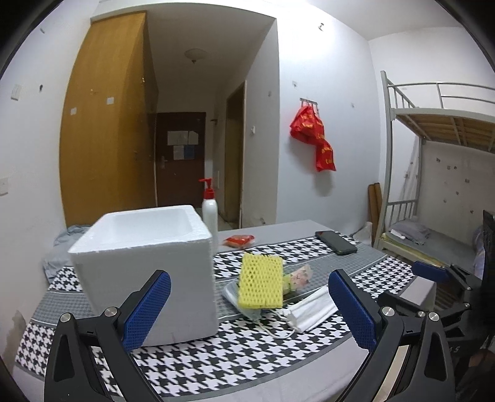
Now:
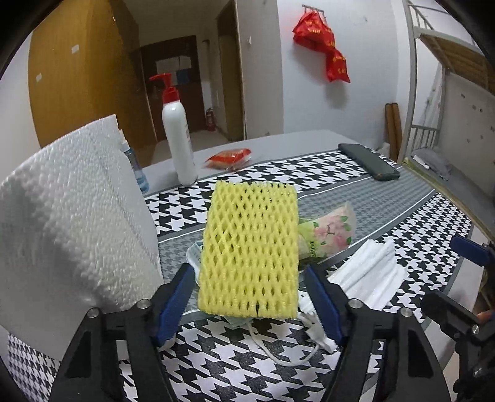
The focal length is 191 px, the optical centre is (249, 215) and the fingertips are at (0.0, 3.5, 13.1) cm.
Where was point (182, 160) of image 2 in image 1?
[214, 240]
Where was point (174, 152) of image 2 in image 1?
[210, 235]
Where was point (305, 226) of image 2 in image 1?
[286, 276]
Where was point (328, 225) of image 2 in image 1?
[297, 275]
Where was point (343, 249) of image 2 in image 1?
[304, 287]
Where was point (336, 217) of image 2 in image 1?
[300, 270]
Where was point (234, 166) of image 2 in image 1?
[243, 246]
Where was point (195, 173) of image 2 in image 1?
[218, 248]
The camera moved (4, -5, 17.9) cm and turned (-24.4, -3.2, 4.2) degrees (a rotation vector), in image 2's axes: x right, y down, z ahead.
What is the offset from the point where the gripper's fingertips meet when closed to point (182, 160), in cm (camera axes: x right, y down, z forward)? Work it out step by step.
Match in image 1: (214, 240)
Lens distortion: too large to triangulate
Estimated depth ≈ 29.0 cm
Right of the camera ≈ -10.9 cm
Down from the camera ≈ -9.1 cm
From the fingertips = (right, down, depth) - fingertips = (-10.9, -9.1, 29.0) - (0.0, 3.5, 13.1) = (-10.9, -12.6, 15.9) cm
Between the fingers? no
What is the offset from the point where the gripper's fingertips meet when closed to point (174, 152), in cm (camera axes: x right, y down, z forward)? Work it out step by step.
Match in image 1: (210, 235)
Lens distortion: too large to triangulate
Estimated depth ≈ 27.9 cm
Right of the camera ≈ -12.1 cm
Down from the camera ≈ -10.2 cm
From the fingertips = (right, down, depth) - fingertips = (-12.1, -10.2, 27.9) - (0.0, 3.5, 13.1) = (-12.1, -13.7, 14.8) cm
Between the fingers? no
